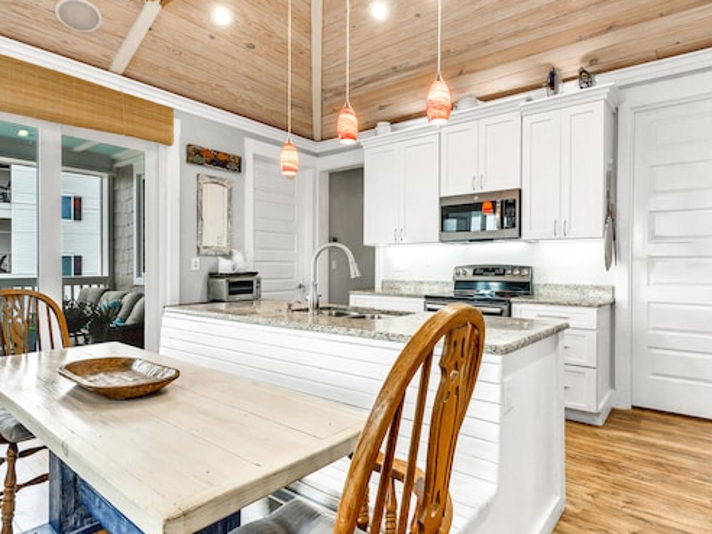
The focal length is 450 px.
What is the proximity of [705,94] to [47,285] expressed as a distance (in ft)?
16.4

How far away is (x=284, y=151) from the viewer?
275 centimetres

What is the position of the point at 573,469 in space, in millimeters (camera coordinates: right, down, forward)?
(1255, 1168, 2584)

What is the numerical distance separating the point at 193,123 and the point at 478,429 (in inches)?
143

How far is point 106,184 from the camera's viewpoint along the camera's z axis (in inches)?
142

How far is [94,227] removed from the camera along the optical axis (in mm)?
3509

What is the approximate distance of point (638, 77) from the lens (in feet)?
11.5

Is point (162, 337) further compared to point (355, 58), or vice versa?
point (355, 58)

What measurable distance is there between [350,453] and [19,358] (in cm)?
163

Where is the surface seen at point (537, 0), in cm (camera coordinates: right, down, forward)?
(124, -181, 309)

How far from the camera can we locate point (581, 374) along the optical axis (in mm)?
3264

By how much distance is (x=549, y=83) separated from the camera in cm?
362

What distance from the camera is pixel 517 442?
167 cm

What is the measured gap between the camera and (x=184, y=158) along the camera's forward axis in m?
3.97

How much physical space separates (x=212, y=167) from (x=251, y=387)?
3.07m

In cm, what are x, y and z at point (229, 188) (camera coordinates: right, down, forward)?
(-122, -75, 435)

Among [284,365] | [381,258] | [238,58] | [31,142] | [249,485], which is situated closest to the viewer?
[249,485]

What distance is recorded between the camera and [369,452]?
0.68 meters

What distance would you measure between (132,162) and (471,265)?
3.15 meters

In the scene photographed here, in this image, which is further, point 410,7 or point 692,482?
point 410,7

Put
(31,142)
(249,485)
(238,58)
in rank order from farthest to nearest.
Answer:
(238,58)
(31,142)
(249,485)

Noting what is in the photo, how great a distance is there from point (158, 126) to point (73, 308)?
160 centimetres

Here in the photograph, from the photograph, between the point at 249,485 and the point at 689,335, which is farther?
the point at 689,335
